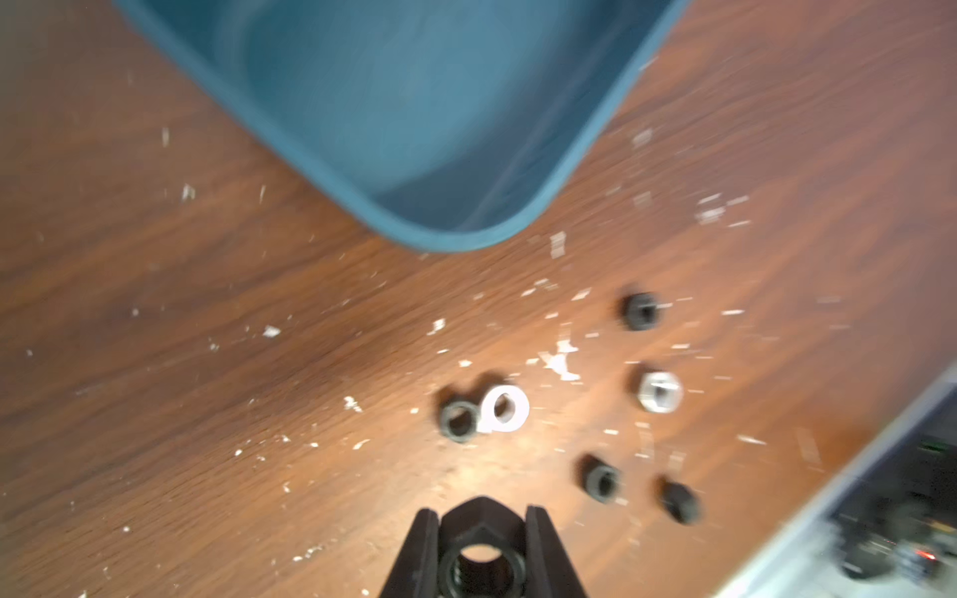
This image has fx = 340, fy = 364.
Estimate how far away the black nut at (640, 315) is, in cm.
19.3
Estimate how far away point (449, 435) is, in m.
0.176
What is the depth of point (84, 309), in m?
0.143
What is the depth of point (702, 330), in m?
0.235
